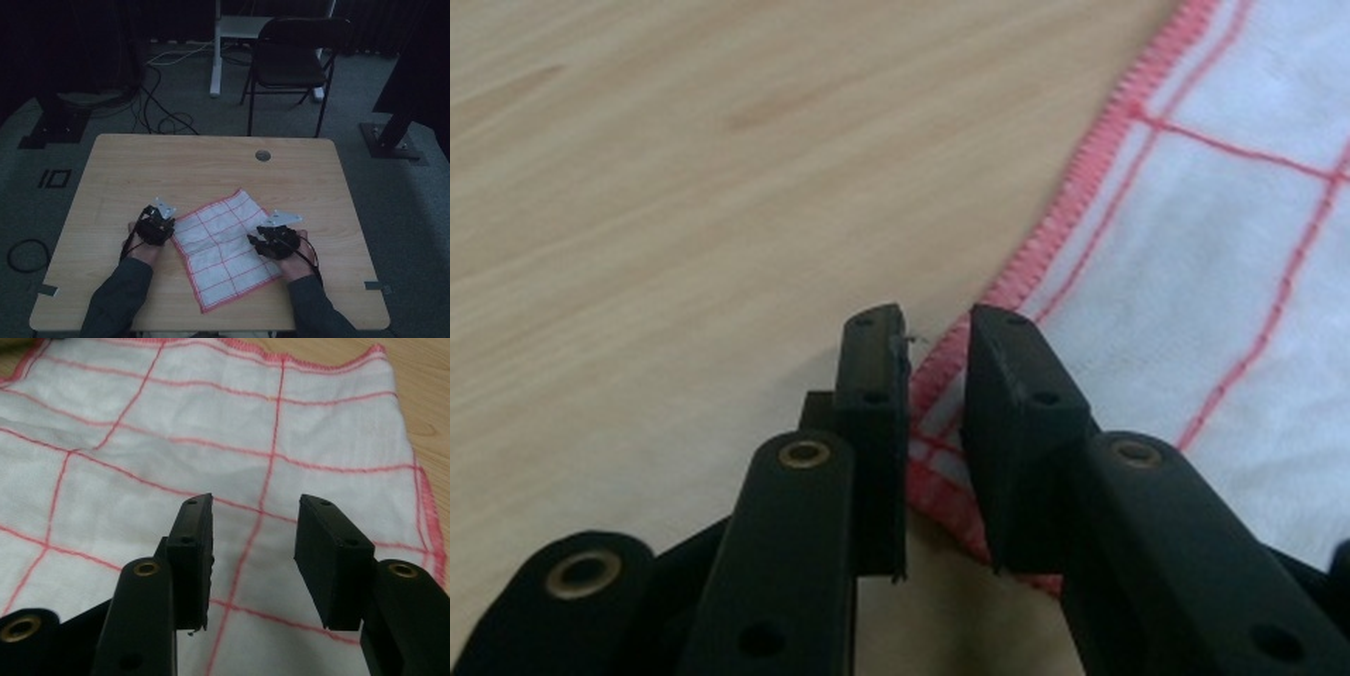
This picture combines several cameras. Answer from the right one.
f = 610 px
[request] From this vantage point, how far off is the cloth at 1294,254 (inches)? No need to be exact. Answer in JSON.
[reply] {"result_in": 5}
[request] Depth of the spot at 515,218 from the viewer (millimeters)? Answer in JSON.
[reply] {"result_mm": 151}
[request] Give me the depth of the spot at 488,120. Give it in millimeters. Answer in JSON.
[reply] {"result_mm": 168}
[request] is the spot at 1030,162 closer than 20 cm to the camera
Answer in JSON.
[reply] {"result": true}
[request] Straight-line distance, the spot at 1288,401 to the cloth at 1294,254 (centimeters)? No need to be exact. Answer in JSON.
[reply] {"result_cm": 3}
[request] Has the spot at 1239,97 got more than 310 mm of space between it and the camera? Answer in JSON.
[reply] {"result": false}
